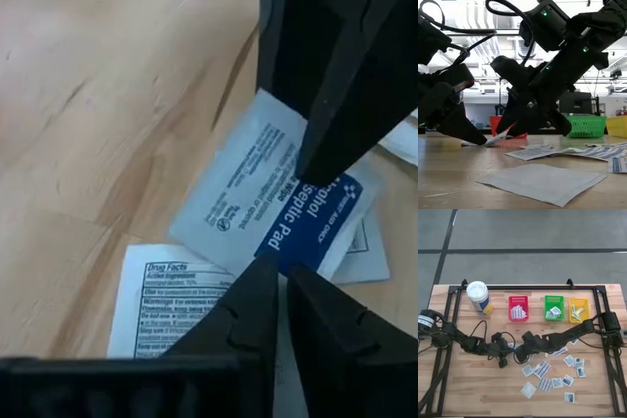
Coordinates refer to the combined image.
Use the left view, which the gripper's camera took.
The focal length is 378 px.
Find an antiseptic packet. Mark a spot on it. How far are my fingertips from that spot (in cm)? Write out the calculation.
Where the fingertips would meet: at (281, 277), depth ≈ 11.0 cm
Antiseptic packet: at (304, 221), depth ≈ 11.2 cm
Forward = object depth - fingertip depth = 11.2 - 11.0 = 0.2 cm
Right of the fingertips ≈ 0.7 cm
Down from the fingertips ≈ -1.6 cm
Straight-line distance = √(forward² + right² + down²) = √(0.2² + 0.7² + (-1.6)²) = 1.8 cm
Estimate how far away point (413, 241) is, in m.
0.123
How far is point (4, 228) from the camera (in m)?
0.112
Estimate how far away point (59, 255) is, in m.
0.109
